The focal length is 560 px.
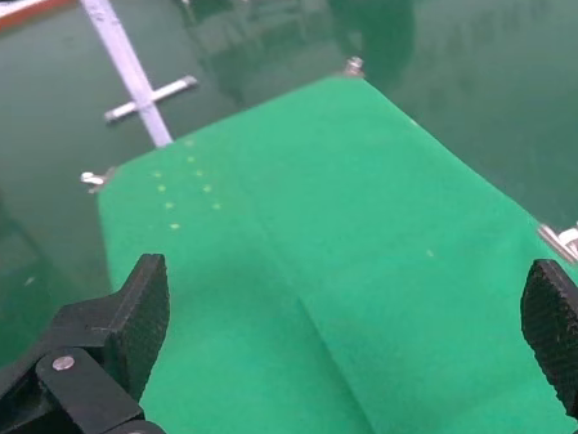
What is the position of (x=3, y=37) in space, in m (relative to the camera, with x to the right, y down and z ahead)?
(-2.205, -1.379, 4.482)

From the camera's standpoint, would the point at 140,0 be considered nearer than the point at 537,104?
No

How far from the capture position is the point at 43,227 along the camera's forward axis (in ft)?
7.703

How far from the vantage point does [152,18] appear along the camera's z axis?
4.160 metres

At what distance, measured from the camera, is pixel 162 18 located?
161.60 inches

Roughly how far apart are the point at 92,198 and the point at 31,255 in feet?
1.095

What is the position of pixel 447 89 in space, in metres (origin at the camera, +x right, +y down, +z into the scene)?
(0.704, -0.564, 2.488)

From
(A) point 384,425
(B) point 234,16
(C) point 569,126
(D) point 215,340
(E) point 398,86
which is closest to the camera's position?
(A) point 384,425

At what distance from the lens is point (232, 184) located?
3.446 feet

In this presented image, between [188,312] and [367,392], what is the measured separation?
316 millimetres

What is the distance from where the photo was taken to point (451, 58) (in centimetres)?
264.3

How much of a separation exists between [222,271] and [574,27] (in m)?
2.356

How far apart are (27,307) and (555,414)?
6.118 feet

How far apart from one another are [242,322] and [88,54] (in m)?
3.347

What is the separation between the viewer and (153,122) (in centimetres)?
199.3

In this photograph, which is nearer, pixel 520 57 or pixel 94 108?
pixel 520 57

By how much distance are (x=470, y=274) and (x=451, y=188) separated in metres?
0.178

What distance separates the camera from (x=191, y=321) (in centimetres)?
83.0

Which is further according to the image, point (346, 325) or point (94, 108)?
point (94, 108)

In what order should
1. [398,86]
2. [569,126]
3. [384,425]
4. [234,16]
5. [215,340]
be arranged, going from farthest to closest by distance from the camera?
[234,16], [398,86], [569,126], [215,340], [384,425]

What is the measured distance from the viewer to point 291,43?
323.4 centimetres

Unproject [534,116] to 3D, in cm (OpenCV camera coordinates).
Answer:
(96.6, -39.3, 217.7)

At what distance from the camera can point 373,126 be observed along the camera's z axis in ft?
3.441
